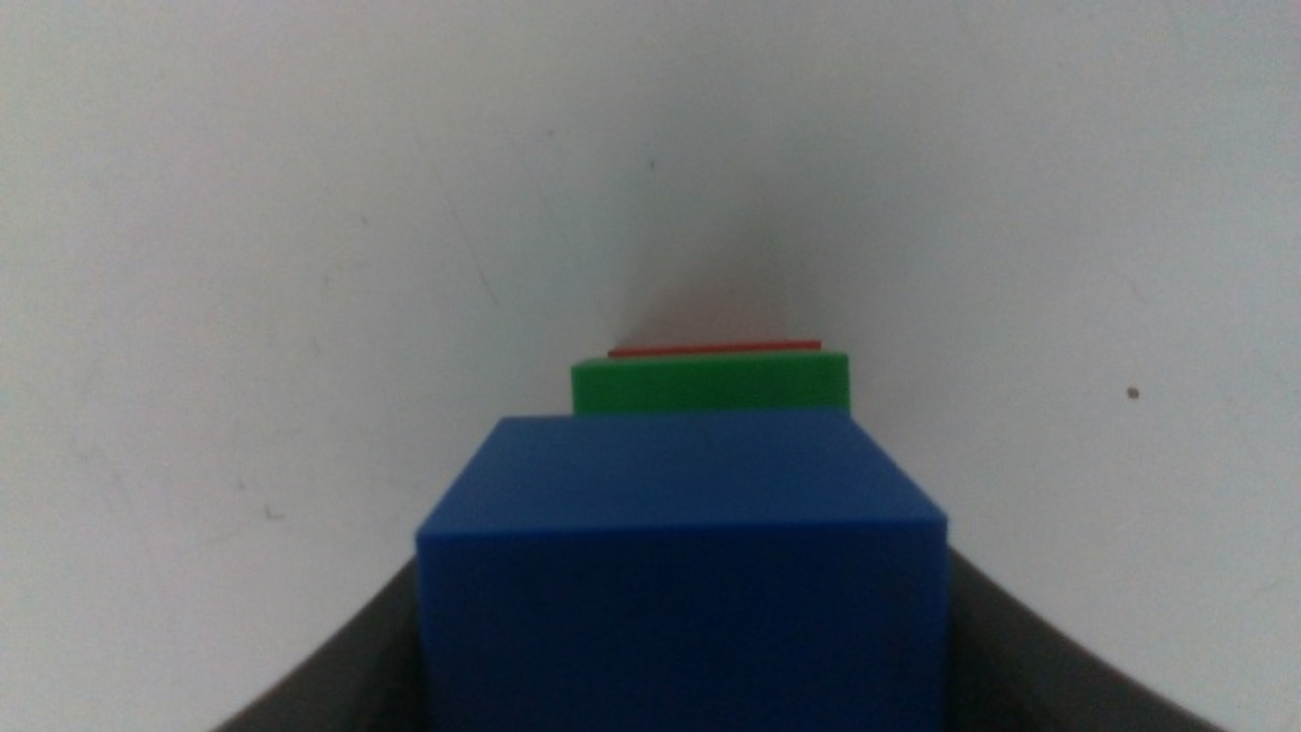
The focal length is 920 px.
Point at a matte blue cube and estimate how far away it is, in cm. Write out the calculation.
Position in the image: (684, 562)
Opposite edges: (419, 570), (946, 570)
Apparent span = 946 − 419 = 527 px
Actual span ≈ 5.5 cm
Distance from the camera = focal length × actual span / apparent span = 920 × 5.5 / 527 = 9.6 cm
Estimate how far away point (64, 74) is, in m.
0.257
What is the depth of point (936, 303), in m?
0.261
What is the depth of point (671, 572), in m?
0.094
